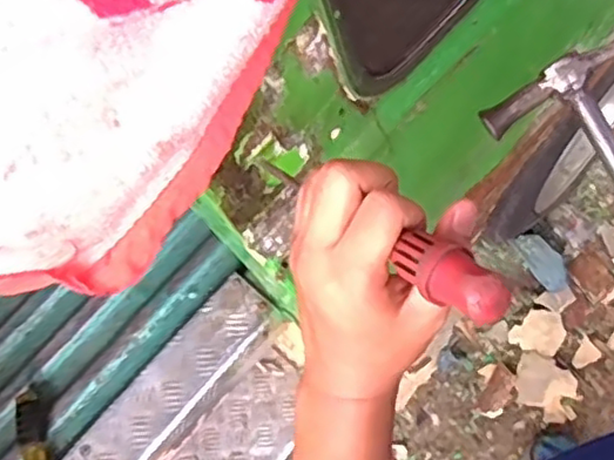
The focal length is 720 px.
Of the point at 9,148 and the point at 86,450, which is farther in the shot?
the point at 86,450

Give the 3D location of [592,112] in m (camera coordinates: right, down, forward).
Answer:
(0.165, -0.068, 0.399)

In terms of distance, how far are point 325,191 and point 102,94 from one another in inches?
4.33

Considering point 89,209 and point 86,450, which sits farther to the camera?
point 86,450

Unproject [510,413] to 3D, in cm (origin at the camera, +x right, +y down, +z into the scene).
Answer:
(38.5, 34.7, 133.4)

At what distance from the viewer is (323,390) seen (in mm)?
371

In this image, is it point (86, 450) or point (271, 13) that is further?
point (86, 450)

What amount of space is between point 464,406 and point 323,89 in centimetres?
102.1

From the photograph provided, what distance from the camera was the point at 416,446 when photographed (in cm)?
134.1

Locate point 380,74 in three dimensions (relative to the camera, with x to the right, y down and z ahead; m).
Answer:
(0.054, -0.112, 0.514)

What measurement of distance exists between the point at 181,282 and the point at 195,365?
0.121m

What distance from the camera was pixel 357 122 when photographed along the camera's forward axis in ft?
1.751

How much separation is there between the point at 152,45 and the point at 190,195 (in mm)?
114

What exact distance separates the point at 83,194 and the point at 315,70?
0.541 ft

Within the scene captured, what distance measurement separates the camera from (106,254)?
0.440 m

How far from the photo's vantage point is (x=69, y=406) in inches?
39.27

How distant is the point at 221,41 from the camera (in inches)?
13.42

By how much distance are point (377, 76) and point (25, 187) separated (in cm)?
25.5

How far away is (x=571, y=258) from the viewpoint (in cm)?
137.9

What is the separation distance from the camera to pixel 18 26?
1.023 feet

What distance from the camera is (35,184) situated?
34.9 centimetres
